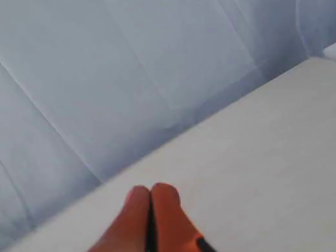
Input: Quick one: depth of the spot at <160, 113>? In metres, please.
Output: Close to 0.720 metres.
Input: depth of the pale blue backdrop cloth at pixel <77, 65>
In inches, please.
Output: Close to 25.0 inches.
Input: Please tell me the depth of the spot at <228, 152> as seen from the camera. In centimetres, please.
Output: 55.9 centimetres.
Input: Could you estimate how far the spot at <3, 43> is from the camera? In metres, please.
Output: It's about 0.588 metres away.
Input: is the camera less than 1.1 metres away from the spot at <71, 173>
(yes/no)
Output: Yes
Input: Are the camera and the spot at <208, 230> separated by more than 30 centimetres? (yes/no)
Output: Yes
